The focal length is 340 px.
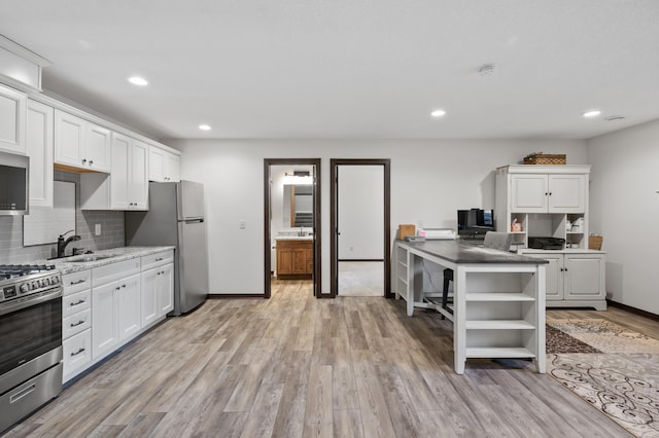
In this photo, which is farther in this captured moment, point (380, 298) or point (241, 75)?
point (380, 298)

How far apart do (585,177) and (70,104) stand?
21.2 feet

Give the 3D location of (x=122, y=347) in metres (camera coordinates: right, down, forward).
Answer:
(-2.01, 1.24, 3.28)

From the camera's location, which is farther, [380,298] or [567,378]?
[380,298]

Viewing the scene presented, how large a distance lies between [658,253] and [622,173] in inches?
45.3

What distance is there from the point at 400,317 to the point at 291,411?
2.35 m

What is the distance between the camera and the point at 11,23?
2.05 metres

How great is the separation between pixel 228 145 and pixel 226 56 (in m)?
2.81

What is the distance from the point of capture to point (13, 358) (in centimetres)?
204

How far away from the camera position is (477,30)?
2.12 metres

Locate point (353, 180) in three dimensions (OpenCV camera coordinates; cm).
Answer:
(63, -100, 877)

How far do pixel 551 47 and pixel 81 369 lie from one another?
424cm

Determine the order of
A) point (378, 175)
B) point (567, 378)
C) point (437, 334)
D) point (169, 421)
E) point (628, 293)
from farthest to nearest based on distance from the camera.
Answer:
point (378, 175) → point (628, 293) → point (437, 334) → point (567, 378) → point (169, 421)

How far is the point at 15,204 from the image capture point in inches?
92.2

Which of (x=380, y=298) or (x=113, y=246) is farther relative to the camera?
(x=380, y=298)

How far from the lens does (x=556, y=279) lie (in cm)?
462

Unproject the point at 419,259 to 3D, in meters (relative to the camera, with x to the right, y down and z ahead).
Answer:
(1.23, 0.55, 4.61)

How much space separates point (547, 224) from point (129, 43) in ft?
18.4

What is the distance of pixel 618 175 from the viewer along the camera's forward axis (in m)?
4.69

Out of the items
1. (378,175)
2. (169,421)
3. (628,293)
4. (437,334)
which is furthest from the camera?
(378,175)

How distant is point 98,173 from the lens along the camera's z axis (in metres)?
3.54

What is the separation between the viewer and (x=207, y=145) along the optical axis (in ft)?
17.0

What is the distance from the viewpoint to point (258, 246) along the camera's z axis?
17.0ft
